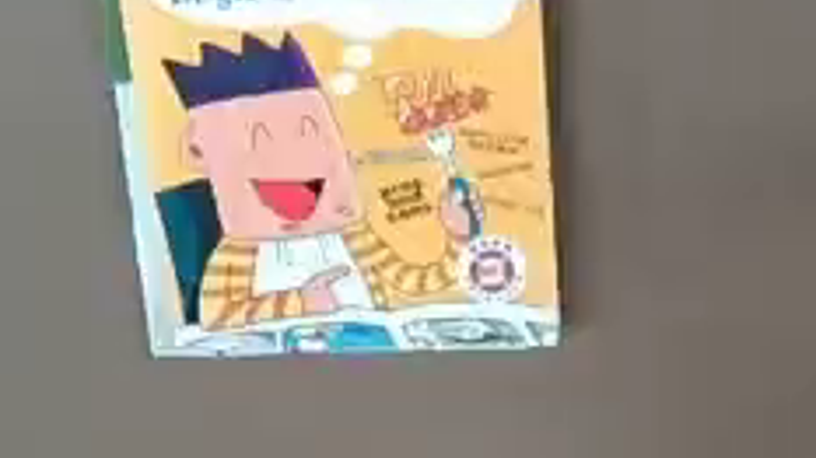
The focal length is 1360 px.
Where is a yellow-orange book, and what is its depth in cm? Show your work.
Location: (334, 75)
Edges: (117, 95), (547, 66)
Apparent size = √((547 − 117)² + (95 − 66)²) = 431 px
True size ≈ 18.6 cm
Depth = focal length × true size / apparent size = 1360 × 18.6 / 431 = 58.7 cm
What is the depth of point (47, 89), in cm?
60.7
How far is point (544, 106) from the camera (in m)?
0.58
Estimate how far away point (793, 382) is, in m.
0.63
